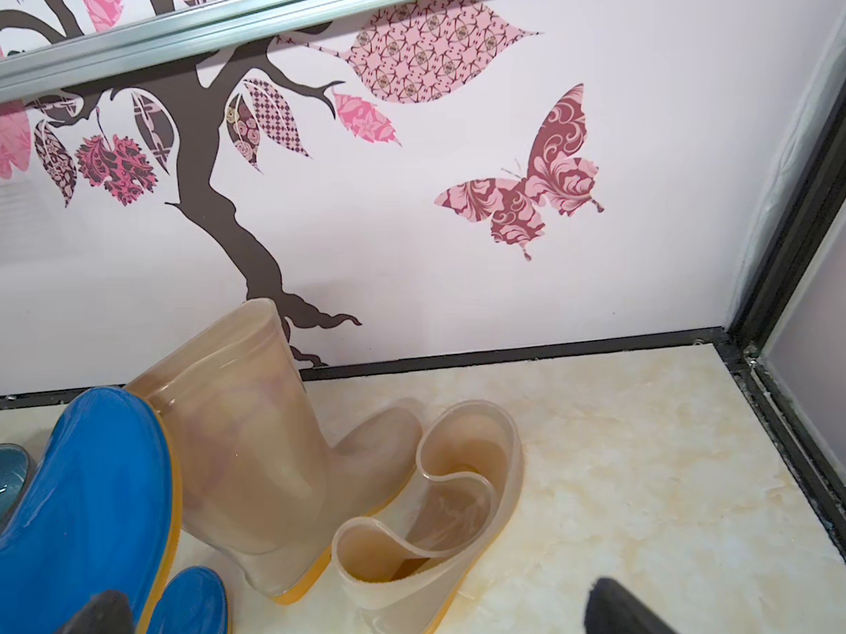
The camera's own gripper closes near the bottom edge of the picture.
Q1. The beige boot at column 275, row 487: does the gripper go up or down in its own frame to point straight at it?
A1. Down

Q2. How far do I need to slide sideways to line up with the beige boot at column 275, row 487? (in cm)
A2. Left 7.4 centimetres

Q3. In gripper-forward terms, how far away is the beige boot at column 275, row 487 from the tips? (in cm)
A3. 24.4 centimetres

